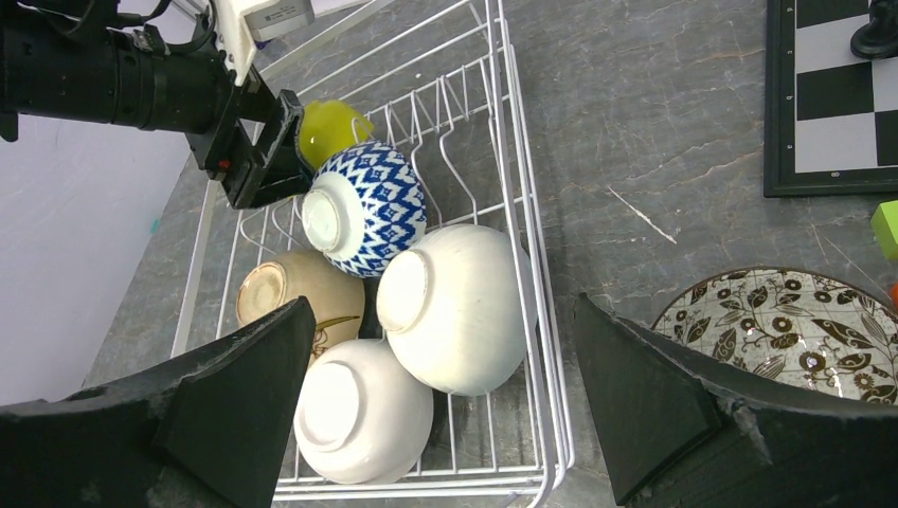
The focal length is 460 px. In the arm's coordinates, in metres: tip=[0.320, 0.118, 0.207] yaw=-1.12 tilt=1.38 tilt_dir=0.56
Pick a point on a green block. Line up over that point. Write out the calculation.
Green block: at (883, 221)
Spot straight below the gripper: (555, 372)
Gap right in the image ≈ 0.169 m
Gap up in the image ≈ 0.071 m
Image right, in the arm's axes = (cos(yaw), sin(yaw)) = (cos(-1.12), sin(-1.12)) = (0.436, -0.900)
Image up, in the arm's axes = (-sin(yaw), cos(yaw)) = (0.900, 0.436)
Move = gap right × image right + gap up × image up = 0.169 × (0.436, -0.900) + 0.071 × (0.900, 0.436) = (0.138, -0.121) m
Target = tip + move = (0.320, 0.118) + (0.138, -0.121) = (0.458, -0.003) m
Distance to move = √(0.138² + (-0.121)²) = 0.184 m
Lined up already (within 0.02 m)? 0.184 ≥ 0.02, so no
